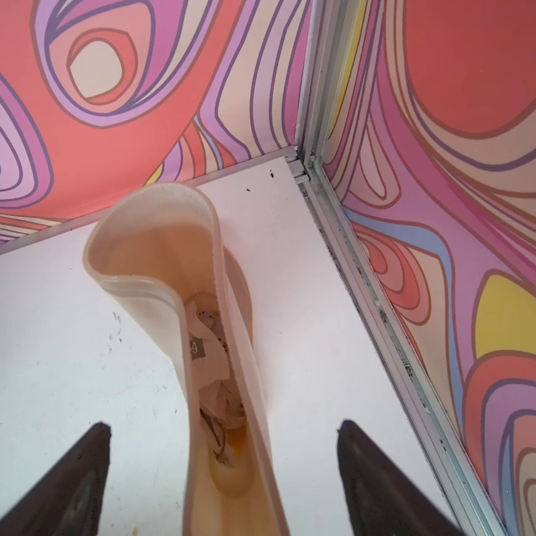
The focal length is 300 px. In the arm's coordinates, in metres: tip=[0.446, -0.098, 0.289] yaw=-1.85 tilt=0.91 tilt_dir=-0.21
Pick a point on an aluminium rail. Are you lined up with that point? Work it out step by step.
Aluminium rail: at (391, 324)
Going straight down, the gripper lands at: (249, 424)
Error right in the image: about 0.194 m
Error up in the image: about 0.114 m
Image right, in the arm's axes = (cos(yaw), sin(yaw)) = (cos(-1.85), sin(-1.85)) = (-0.276, -0.961)
Image up, in the arm's axes = (-sin(yaw), cos(yaw)) = (0.961, -0.276)
Move = error right * image right + error up * image up = 0.194 * (-0.276, -0.961) + 0.114 * (0.961, -0.276) = (0.056, -0.218) m
New position = tip + move = (0.446, -0.098) + (0.056, -0.218) = (0.502, -0.316) m
Distance to move = sqrt(0.056^2 + (-0.218)^2) = 0.225 m
Lined up (within 0.02 m)? 0.225 >= 0.02, so no
